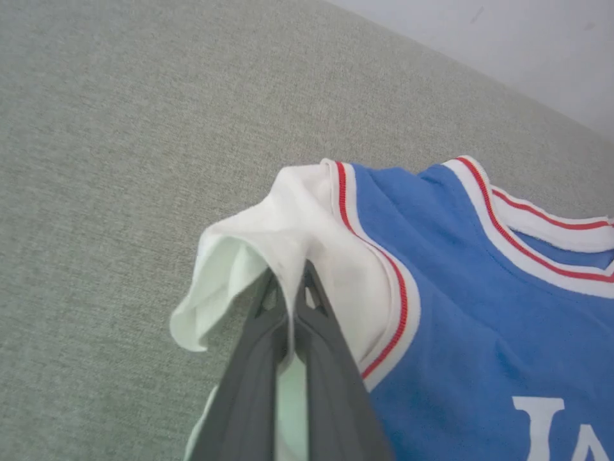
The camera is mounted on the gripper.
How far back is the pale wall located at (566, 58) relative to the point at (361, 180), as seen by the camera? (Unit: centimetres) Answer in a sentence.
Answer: It's 23.8 cm farther away.
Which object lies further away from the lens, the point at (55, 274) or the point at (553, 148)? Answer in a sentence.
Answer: That would be the point at (553, 148).
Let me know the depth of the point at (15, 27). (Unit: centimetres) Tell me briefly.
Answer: Maybe 15.8 cm.
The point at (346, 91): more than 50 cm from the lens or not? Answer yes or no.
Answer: No
